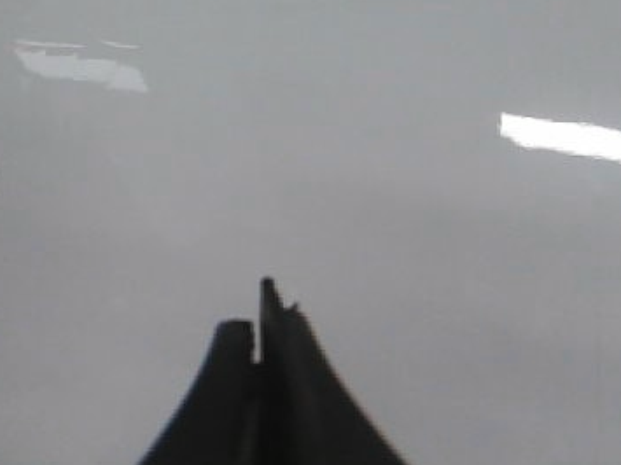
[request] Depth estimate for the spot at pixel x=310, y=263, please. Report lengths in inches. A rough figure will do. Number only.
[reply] 16
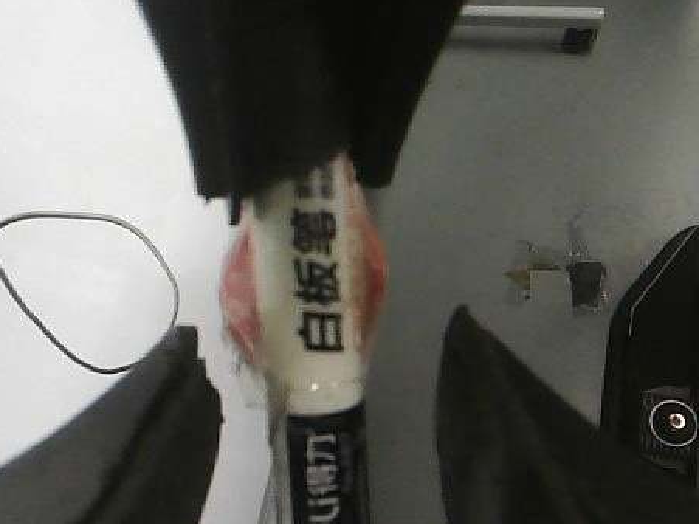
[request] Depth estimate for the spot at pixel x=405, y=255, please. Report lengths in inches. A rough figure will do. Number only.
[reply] 46
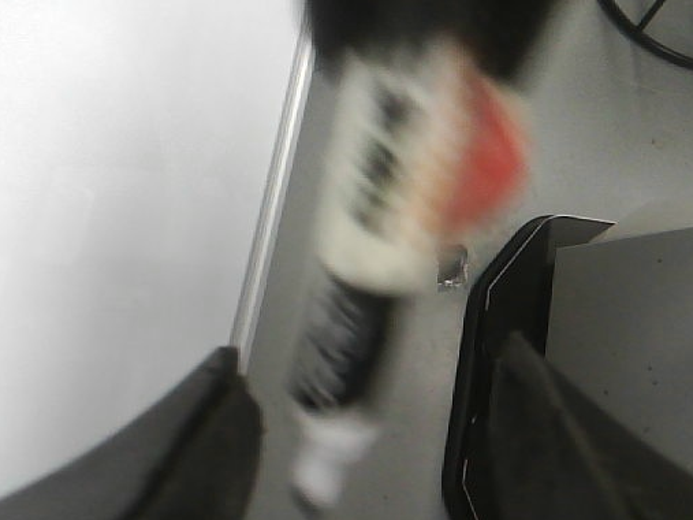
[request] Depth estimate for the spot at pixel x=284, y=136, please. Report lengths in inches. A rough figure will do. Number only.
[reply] 16
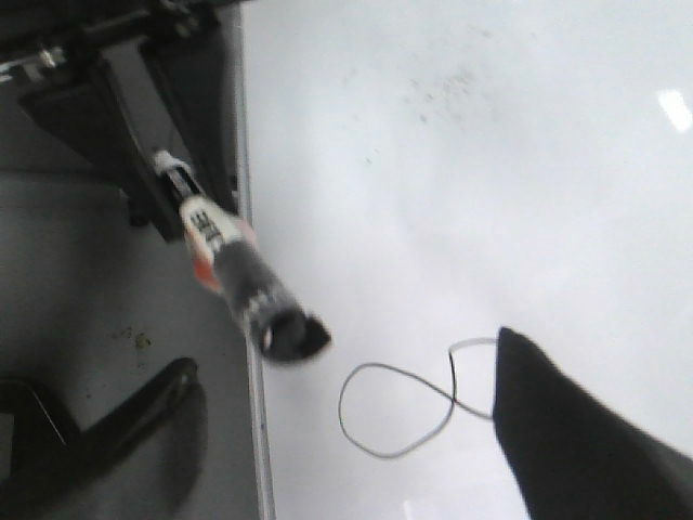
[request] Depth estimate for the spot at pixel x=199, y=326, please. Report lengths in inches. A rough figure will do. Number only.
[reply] 46
